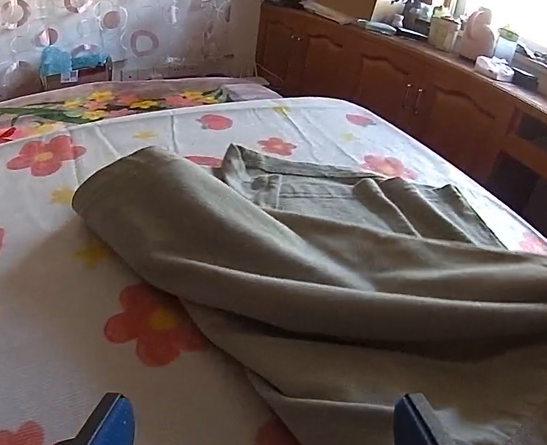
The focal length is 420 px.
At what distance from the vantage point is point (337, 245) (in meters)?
0.241

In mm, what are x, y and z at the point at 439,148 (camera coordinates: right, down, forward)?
(577, -275, 1409)

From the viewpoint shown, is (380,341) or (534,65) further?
(534,65)

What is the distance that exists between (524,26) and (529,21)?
3.6cm

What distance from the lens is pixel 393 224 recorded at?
0.289 metres

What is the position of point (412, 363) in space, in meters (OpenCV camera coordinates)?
(0.063, 0.062, 0.178)

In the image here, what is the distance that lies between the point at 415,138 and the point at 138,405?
58.87 inches

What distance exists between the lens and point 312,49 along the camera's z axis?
1805 millimetres

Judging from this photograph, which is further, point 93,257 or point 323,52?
point 323,52

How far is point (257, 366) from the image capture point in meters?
0.172

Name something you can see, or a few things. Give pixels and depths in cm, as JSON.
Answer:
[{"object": "floral sheet", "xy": [12, 273], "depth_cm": 20.3}]

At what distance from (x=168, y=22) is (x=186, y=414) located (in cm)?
200.2

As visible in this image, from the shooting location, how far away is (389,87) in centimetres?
152.4

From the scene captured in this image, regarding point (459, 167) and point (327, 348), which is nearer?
point (327, 348)

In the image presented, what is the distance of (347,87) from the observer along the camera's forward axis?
1.705 meters

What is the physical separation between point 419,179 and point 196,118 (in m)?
0.211

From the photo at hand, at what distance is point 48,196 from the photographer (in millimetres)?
265

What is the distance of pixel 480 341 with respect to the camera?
175 mm
